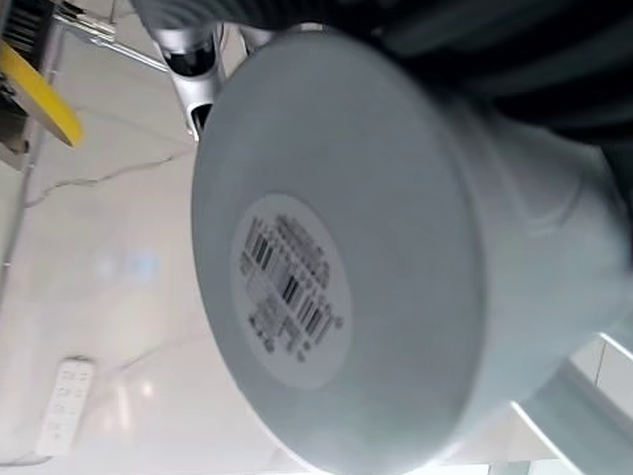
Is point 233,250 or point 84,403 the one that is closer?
point 233,250

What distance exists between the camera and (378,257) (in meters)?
0.065

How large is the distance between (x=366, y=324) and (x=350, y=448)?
26mm

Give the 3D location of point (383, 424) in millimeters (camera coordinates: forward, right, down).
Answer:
(69, 12, 32)

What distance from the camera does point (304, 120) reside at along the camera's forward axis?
7.3 cm

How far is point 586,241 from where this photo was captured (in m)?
0.069

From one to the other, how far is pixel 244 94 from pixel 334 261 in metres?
0.038

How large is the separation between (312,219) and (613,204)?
0.182ft

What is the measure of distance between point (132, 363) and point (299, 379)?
2.954ft

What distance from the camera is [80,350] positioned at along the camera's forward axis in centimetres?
82.1

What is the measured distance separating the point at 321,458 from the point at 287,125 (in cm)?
6.6

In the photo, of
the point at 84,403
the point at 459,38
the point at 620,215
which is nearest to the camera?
the point at 459,38

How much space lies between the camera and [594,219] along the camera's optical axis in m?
0.070

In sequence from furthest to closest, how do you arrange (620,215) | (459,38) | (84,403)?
(84,403) → (620,215) → (459,38)

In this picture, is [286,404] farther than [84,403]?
No

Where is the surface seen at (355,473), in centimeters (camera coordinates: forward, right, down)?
(7.5, 0.7, 4.5)

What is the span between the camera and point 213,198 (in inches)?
3.81

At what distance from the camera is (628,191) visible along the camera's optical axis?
0.068 metres

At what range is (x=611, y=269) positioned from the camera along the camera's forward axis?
2.98 inches

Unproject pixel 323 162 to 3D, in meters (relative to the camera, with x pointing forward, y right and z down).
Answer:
(0.071, 0.001, -0.013)

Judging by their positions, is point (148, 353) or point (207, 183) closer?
point (207, 183)

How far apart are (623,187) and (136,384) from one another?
0.964 m

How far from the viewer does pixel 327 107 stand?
68mm
